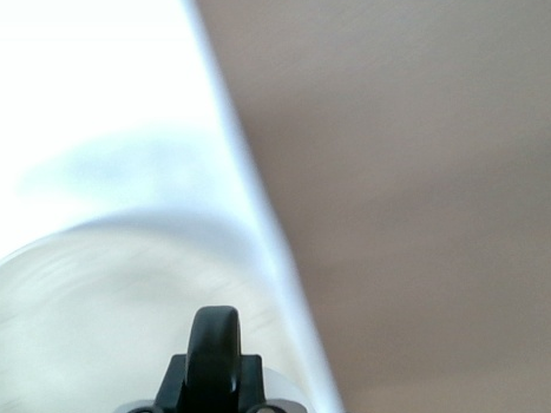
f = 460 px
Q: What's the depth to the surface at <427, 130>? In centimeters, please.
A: 25.2
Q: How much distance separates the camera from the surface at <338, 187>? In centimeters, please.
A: 26.0
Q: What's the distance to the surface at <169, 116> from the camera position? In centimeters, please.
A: 24.5
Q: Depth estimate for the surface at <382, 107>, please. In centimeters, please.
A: 24.9
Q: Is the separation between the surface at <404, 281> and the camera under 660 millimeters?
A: yes
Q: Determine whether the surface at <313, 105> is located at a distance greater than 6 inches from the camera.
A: yes
